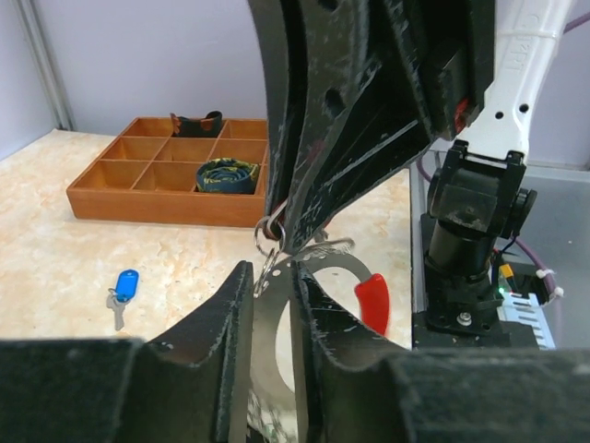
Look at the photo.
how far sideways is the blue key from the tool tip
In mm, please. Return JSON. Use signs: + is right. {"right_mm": -163}
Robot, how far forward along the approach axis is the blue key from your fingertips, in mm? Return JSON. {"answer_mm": 147}
